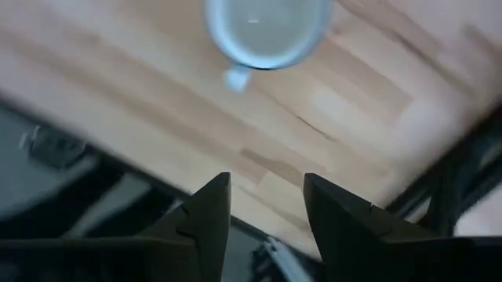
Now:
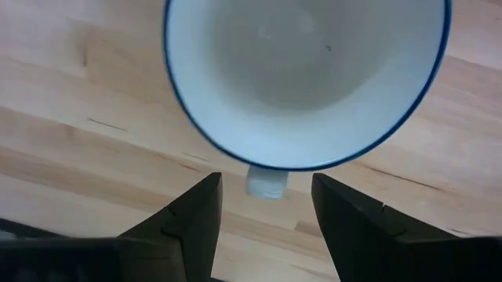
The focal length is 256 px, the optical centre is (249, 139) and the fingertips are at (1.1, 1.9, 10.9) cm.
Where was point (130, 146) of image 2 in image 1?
[142, 62]
